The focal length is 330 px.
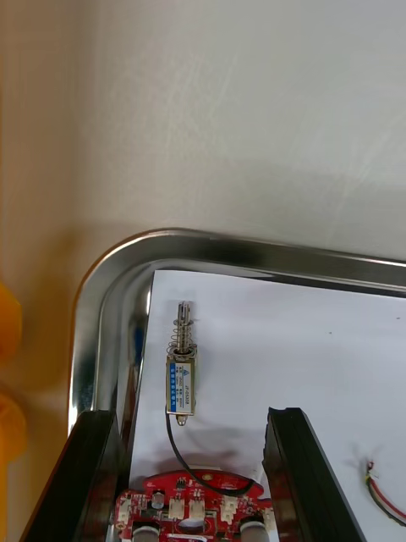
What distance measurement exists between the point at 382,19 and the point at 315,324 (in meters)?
0.135

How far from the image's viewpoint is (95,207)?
146mm

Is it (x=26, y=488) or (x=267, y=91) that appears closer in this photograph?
(x=267, y=91)

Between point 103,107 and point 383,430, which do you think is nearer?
point 103,107

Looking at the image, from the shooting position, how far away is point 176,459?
0.607ft

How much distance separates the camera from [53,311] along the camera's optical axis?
6.20 inches

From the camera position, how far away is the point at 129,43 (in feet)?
0.423

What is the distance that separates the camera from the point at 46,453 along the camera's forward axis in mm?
180

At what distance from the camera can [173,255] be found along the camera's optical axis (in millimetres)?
124

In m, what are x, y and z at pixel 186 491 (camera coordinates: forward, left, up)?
(0.175, 0.004, -0.122)

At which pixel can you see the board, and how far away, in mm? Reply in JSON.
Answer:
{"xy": [190, 512], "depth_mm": 178}

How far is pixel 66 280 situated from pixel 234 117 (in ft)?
0.342

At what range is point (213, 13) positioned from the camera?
0.128 metres

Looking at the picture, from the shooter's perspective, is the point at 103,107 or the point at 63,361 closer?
the point at 103,107

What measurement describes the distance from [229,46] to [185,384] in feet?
0.479

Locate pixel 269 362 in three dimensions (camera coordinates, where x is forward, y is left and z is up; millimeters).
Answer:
(172, -39, -52)

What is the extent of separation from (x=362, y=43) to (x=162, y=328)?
0.151 meters

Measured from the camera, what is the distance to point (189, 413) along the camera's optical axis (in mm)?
156
